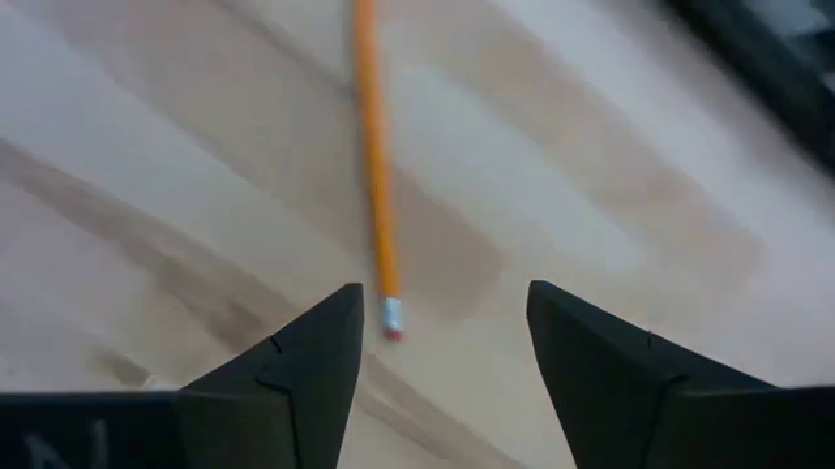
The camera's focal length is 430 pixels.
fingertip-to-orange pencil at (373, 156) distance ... 100 millimetres.
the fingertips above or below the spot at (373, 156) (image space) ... Below.
